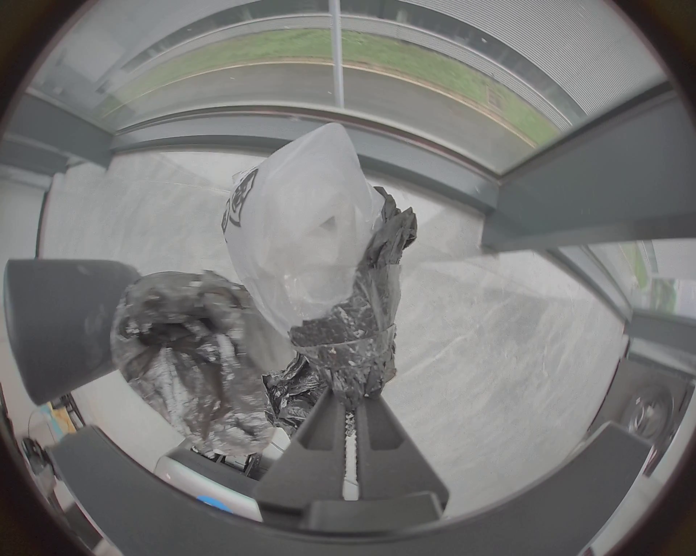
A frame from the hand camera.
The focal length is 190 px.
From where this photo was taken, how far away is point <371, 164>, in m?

0.349

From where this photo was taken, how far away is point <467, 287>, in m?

0.391

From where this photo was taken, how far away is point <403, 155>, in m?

0.323

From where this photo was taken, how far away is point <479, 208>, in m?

0.359

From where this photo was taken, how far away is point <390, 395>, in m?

0.407

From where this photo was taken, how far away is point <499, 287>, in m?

0.392

